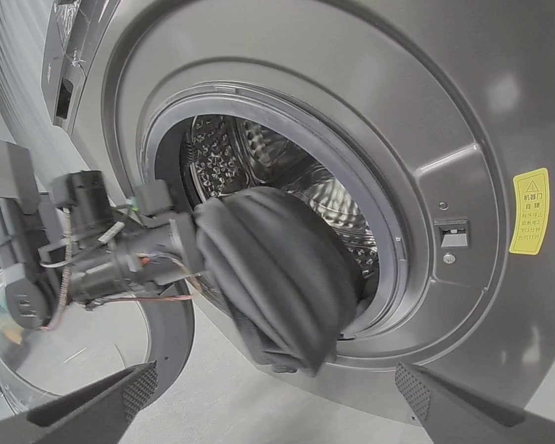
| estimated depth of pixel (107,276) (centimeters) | 20 |
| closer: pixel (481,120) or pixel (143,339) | pixel (481,120) |
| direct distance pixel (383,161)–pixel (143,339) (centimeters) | 44 |
